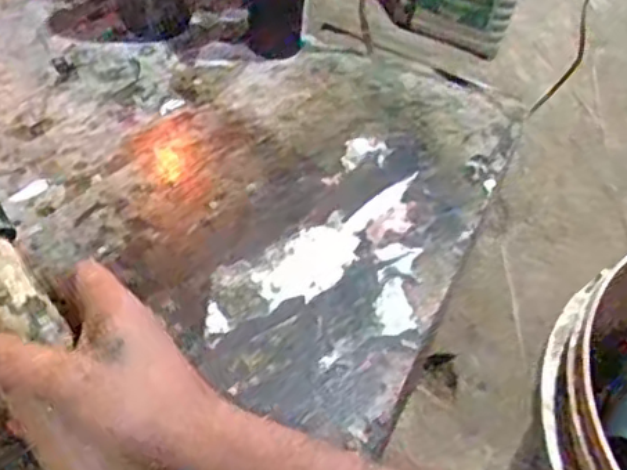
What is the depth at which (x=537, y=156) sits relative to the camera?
124.6 centimetres

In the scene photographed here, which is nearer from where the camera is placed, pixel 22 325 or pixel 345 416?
pixel 22 325

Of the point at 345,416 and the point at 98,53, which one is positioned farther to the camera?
the point at 98,53

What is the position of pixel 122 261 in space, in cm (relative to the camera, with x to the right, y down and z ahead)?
(-13.8, 1.9, 58.7)

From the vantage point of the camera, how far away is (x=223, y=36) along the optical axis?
810mm

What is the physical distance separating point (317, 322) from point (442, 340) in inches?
23.65

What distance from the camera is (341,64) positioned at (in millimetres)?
783

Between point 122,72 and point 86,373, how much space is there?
1.310 feet

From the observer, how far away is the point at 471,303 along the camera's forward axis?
3.795 ft

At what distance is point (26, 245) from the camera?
0.59 metres

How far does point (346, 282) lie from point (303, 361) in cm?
7.5

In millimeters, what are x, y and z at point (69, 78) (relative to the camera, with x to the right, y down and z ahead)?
(-219, -142, 724)

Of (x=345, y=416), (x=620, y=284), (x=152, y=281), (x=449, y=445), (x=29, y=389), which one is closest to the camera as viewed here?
(x=29, y=389)

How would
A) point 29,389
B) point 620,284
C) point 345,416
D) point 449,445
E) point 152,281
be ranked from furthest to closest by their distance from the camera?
point 449,445
point 620,284
point 152,281
point 345,416
point 29,389

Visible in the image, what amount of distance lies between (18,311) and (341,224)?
282mm

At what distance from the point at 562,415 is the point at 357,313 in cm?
18.0

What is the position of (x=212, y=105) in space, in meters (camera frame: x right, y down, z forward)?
(-0.090, -0.115, 0.712)

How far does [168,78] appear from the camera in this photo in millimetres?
732

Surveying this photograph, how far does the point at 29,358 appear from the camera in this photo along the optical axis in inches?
15.84

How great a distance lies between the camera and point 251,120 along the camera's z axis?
699 millimetres

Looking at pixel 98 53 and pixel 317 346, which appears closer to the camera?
pixel 317 346

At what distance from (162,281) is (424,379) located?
63.1 centimetres

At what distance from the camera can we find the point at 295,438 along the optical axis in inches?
15.83
